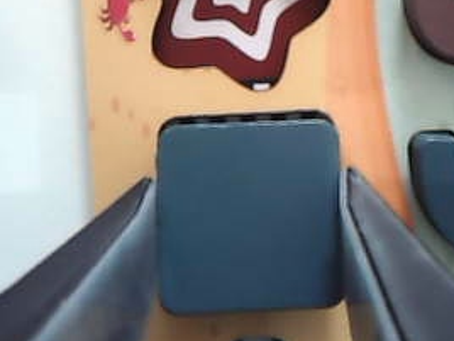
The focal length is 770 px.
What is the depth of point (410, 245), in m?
0.089
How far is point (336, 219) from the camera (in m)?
0.111
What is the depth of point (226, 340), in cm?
14.9
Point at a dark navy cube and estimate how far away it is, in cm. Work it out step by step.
Position in the image: (248, 223)
Edge pixels: (247, 118), (250, 310)
Apparent span = √((250 − 247)² + (310 − 118)²) = 192 px
True span ≈ 2.7 cm
Distance = focal length × true span / apparent span = 770 × 2.7 / 192 = 10.8 cm
